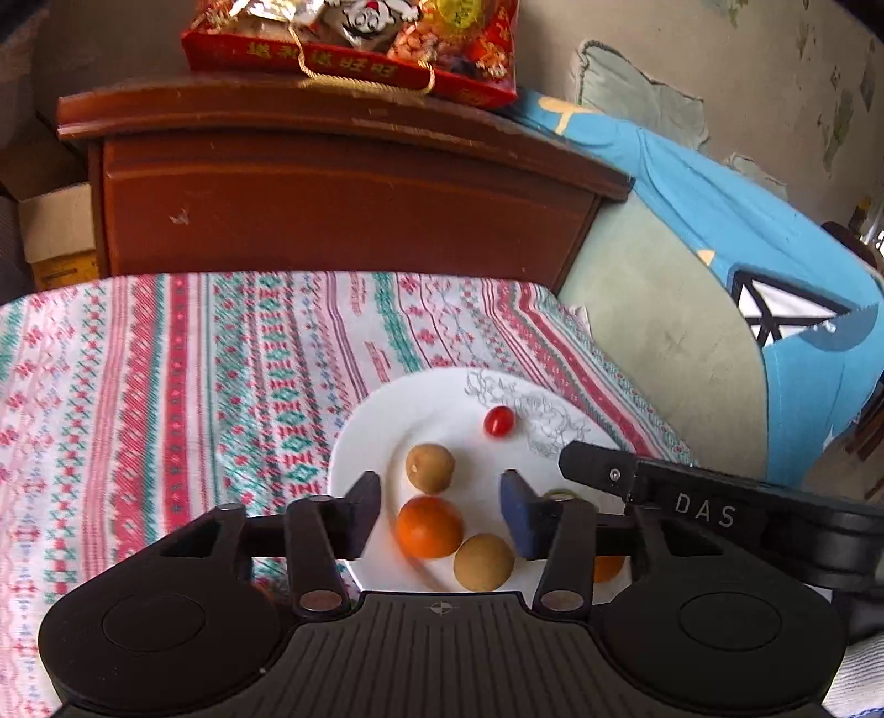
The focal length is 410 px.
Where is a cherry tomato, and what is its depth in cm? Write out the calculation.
Pixel: (498, 420)
Opposite edges: (487, 433), (511, 410)
Apparent size = √((511 - 487)² + (433 - 410)²) = 33 px
Actual size ≈ 2.2 cm
Depth = focal length · actual size / apparent size = 410 · 2.2 / 33 = 27.3 cm
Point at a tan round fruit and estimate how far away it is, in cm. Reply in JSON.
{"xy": [483, 561], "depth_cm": 17.4}
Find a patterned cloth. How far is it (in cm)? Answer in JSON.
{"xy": [158, 400], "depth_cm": 20.4}
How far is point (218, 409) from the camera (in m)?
0.215
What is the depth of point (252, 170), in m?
0.234
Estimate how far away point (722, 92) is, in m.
0.683
